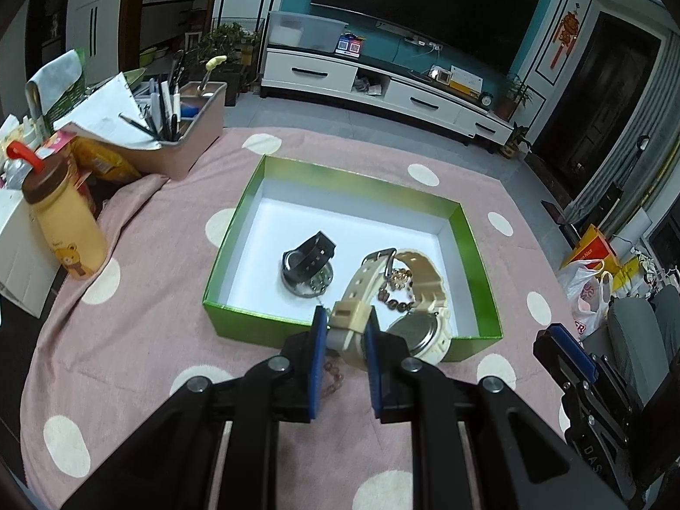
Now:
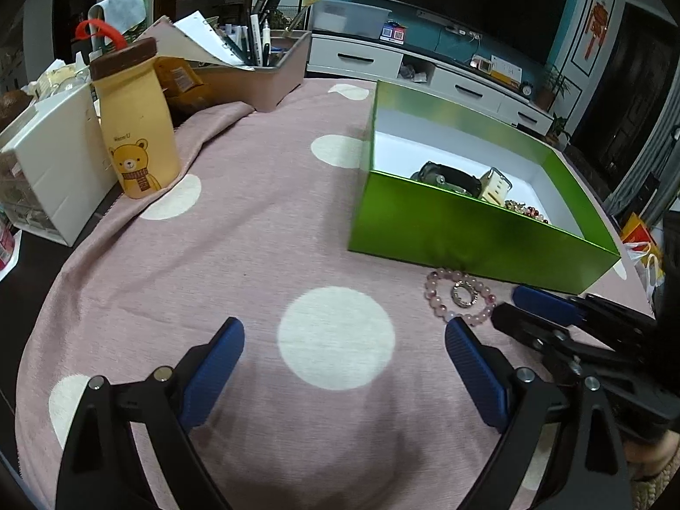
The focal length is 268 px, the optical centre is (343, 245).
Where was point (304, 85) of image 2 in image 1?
[222, 138]
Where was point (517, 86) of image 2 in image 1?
[476, 96]
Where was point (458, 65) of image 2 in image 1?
[414, 78]
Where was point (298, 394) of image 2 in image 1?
hidden
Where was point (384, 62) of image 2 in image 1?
[338, 76]
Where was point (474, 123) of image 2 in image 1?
[365, 187]
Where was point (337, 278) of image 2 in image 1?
[208, 358]
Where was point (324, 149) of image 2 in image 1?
[217, 228]
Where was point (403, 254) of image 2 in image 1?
[258, 341]
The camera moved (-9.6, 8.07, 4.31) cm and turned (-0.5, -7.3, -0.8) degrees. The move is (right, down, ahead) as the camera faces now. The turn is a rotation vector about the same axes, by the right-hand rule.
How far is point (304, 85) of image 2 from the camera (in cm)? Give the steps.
In image 1: (222, 138)
Lens distortion: too large to triangulate
Estimated depth: about 41.1 cm
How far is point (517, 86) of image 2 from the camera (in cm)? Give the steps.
In image 1: (476, 96)
Lens distortion: too large to triangulate
Estimated depth: about 160.8 cm
